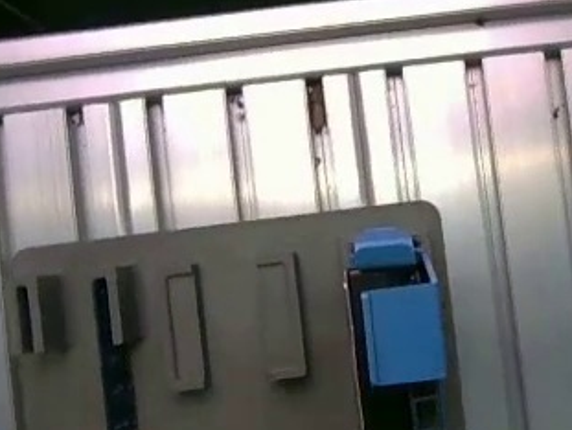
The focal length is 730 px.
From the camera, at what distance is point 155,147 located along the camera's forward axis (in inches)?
14.90

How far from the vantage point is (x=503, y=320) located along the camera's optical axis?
347mm

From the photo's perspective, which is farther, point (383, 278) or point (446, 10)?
point (446, 10)

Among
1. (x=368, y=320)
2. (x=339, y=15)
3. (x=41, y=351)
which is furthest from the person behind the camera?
(x=339, y=15)

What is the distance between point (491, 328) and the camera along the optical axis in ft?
1.128

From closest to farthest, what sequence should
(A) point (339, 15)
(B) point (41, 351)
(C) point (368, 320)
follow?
(C) point (368, 320)
(B) point (41, 351)
(A) point (339, 15)

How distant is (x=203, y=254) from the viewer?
1.178 feet

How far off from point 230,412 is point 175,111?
150 mm

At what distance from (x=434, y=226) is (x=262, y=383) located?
0.364ft

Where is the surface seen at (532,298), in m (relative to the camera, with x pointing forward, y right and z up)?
(0.344, 0.121, -0.041)

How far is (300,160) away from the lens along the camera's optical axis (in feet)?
1.195

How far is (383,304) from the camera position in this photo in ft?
0.643

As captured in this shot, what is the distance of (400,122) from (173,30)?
122 millimetres

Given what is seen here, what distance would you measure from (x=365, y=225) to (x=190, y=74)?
11.6 cm

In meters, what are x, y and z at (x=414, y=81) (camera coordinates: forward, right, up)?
(0.359, 0.064, 0.066)

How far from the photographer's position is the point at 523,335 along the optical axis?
343mm

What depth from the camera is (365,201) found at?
35.9cm

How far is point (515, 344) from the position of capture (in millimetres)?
345

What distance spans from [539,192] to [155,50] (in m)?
0.204

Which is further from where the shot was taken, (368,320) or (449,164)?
(449,164)

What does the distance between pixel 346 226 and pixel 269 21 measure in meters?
0.111

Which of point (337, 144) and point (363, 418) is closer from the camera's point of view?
point (363, 418)

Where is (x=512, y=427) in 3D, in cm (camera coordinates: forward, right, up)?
(34.0, 10.9, -10.3)
